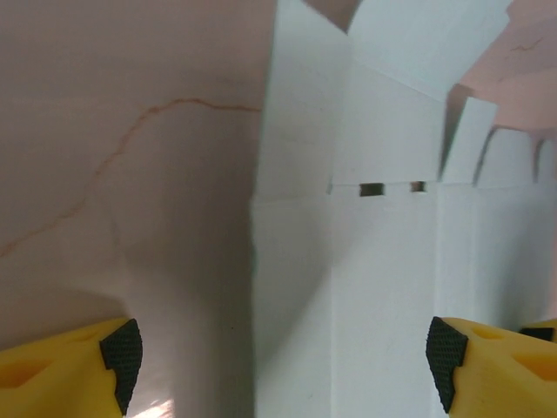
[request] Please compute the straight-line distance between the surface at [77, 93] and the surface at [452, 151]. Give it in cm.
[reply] 17.4cm
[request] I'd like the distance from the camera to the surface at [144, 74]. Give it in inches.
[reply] 3.6in
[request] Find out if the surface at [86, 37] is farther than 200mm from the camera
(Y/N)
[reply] N
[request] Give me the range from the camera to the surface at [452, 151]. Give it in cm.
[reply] 18.3cm
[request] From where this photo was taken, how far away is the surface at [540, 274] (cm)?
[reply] 29.0cm
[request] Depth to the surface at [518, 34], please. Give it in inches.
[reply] 9.0in
